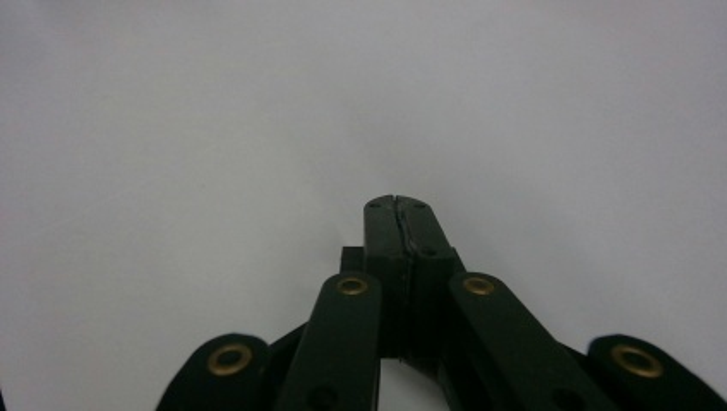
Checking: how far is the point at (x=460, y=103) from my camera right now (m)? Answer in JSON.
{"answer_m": 0.156}
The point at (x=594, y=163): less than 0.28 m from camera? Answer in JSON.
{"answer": true}
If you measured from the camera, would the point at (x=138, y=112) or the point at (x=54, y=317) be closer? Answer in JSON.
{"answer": "point at (x=54, y=317)"}
